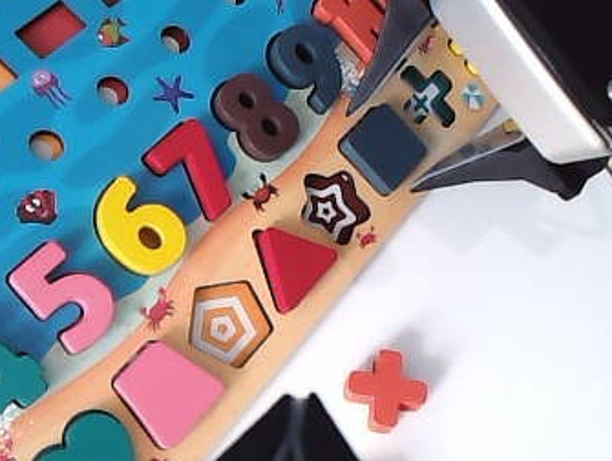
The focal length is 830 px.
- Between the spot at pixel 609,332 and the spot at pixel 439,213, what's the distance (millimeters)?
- 92 mm.
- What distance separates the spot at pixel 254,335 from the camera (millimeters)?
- 319 mm.
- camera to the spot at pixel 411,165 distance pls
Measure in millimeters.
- 365 mm.
